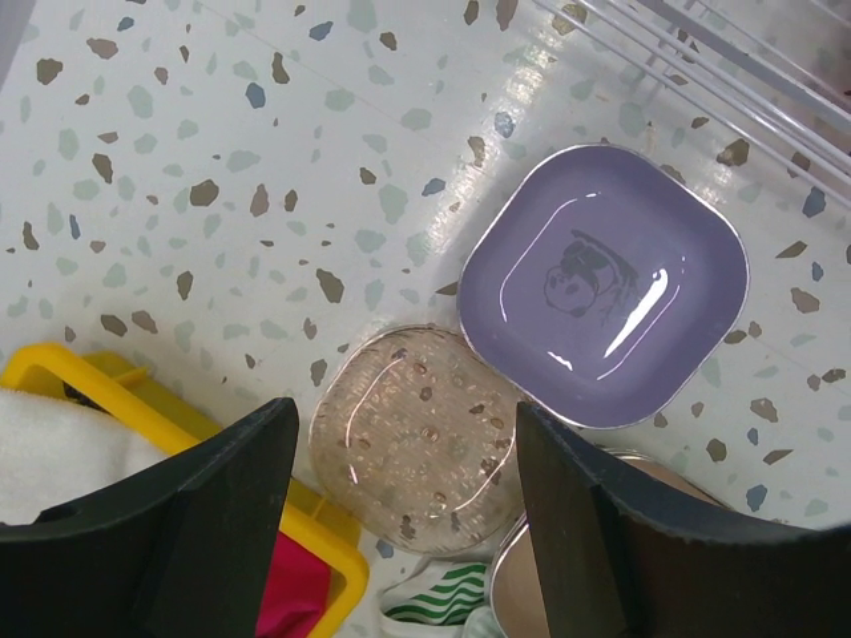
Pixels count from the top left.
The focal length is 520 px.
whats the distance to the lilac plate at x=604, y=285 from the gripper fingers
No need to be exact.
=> 216 mm.
